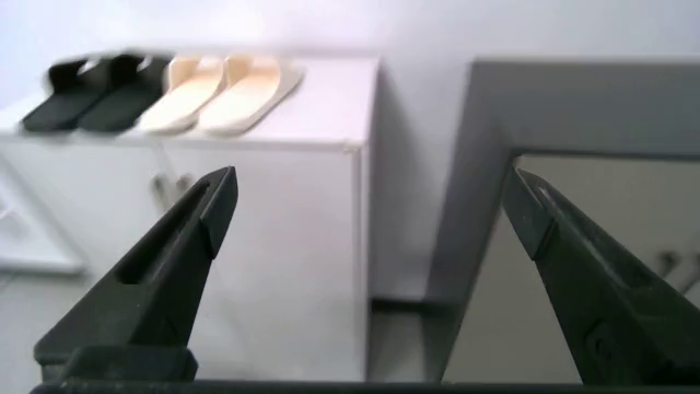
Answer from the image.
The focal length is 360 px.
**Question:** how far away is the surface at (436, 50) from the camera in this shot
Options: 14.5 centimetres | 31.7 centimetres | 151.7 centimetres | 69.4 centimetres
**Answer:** 69.4 centimetres

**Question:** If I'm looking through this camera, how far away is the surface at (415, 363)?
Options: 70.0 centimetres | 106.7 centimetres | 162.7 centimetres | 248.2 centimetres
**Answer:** 106.7 centimetres

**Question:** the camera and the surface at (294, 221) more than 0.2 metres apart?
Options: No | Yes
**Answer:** Yes

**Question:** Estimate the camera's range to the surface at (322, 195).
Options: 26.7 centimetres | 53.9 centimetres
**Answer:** 53.9 centimetres

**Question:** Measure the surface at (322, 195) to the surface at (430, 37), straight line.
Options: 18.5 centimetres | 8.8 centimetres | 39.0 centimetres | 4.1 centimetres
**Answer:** 39.0 centimetres

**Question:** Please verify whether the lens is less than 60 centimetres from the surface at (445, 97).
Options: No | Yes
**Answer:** No

